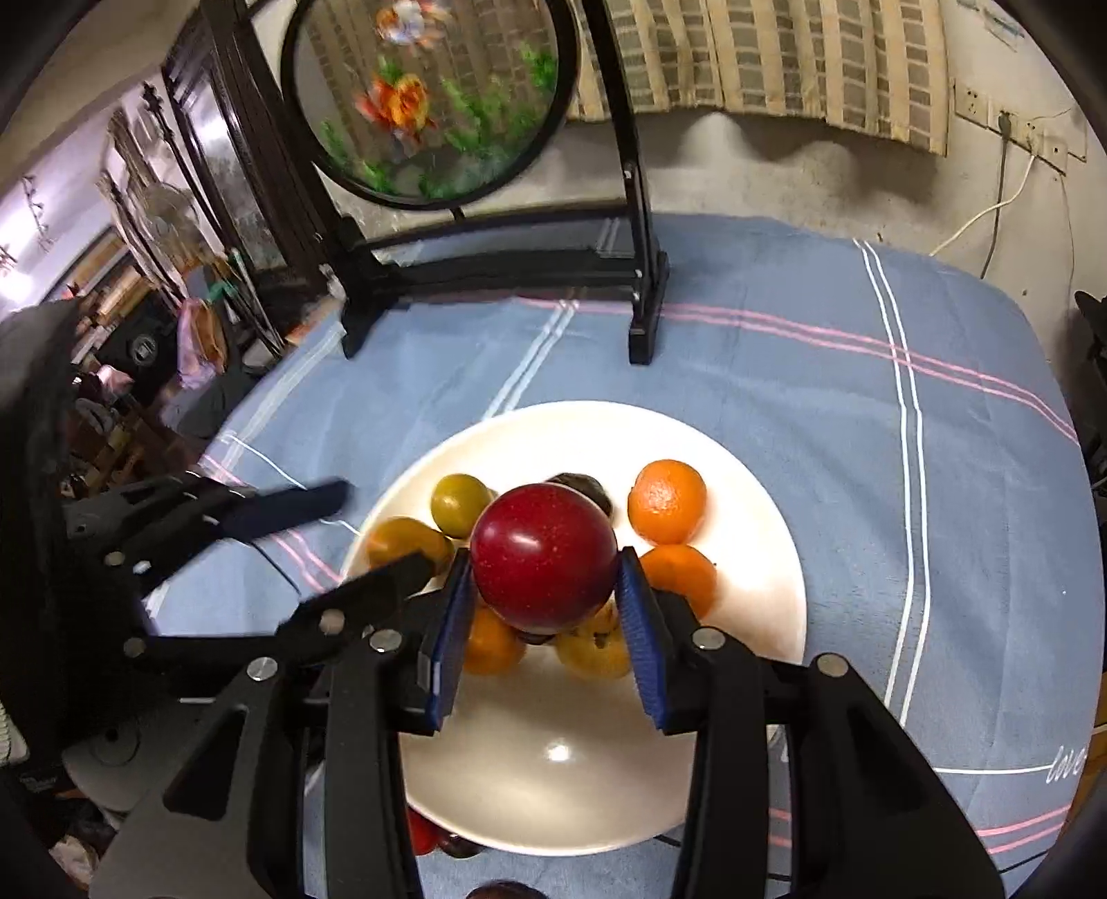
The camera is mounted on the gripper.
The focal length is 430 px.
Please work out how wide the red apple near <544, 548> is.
3.8 cm.
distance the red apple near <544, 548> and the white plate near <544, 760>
15.1 cm.
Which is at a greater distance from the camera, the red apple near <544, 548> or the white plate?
The white plate.
